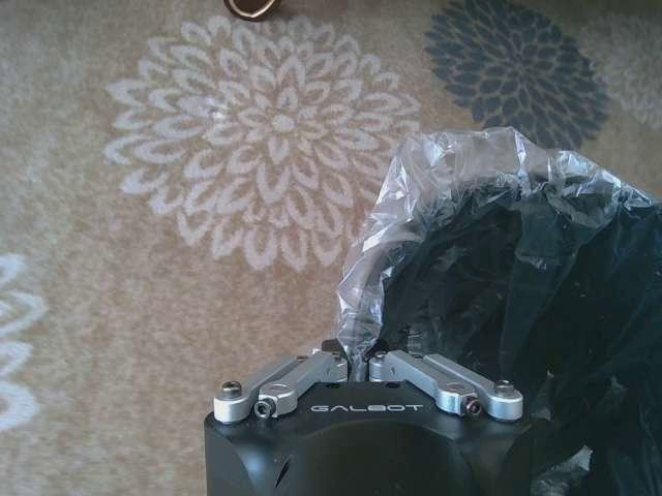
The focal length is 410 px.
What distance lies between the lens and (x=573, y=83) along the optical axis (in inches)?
30.11

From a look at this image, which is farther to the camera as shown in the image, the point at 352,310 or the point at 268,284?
the point at 268,284

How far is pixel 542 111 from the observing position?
71.5cm

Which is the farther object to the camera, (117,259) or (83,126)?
(83,126)

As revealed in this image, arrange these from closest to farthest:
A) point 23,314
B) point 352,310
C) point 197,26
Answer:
point 352,310 → point 23,314 → point 197,26

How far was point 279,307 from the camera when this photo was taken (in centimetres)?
47.6

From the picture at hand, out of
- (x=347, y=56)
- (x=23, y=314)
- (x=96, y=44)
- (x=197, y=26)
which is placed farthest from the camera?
(x=347, y=56)

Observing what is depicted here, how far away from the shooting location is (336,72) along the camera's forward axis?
0.63 meters

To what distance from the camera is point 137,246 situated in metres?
0.46

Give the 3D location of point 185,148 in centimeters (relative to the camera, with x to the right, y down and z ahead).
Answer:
(-18.9, -13.6, 52.3)

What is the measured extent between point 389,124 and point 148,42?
1.193 ft

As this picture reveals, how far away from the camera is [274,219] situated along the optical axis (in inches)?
20.30

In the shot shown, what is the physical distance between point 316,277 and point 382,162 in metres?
0.21

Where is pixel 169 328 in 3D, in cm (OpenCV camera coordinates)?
(-17.6, 8.0, 43.8)

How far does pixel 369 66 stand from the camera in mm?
655

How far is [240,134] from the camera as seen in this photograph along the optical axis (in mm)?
550

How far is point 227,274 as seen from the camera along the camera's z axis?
18.72 inches

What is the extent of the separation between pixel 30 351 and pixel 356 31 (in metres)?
0.64

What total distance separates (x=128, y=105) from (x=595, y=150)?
748 millimetres

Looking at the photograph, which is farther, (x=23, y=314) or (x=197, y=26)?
(x=197, y=26)

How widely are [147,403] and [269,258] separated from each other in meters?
0.20

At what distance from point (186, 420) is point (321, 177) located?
33.6 cm

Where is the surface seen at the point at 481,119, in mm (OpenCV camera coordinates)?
(246, -222, 671)
